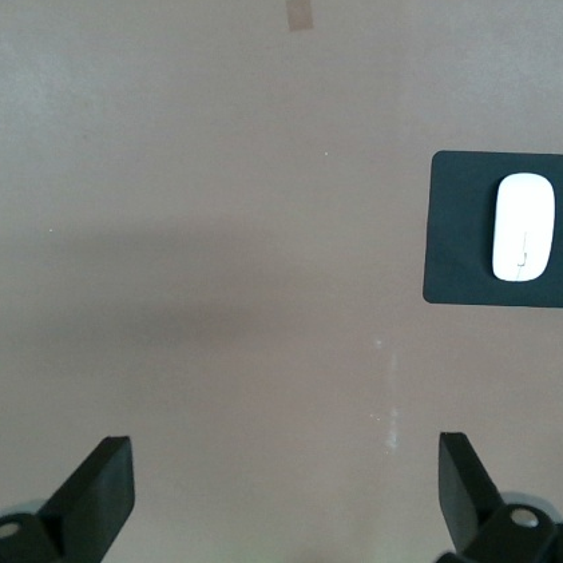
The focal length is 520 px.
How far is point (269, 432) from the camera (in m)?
0.601
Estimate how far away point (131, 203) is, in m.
0.549
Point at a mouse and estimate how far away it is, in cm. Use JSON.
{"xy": [526, 194], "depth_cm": 51.7}
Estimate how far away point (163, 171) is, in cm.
54.0
